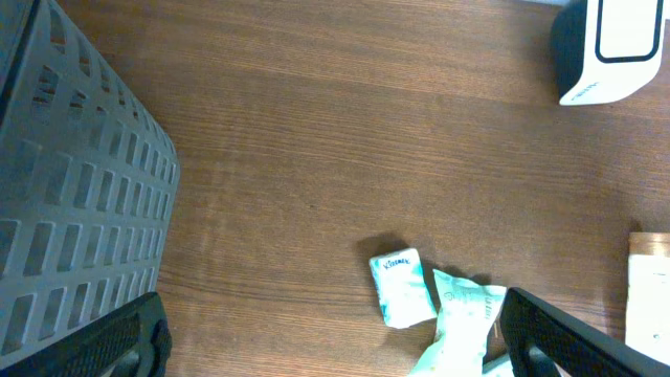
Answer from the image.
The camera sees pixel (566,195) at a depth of 16.2 in.
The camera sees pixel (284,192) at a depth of 15.8 in.
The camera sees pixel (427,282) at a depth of 15.3 in.
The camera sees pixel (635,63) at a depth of 14.6 in.
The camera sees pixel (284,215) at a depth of 15.6 in.
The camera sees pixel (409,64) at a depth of 17.1 in.
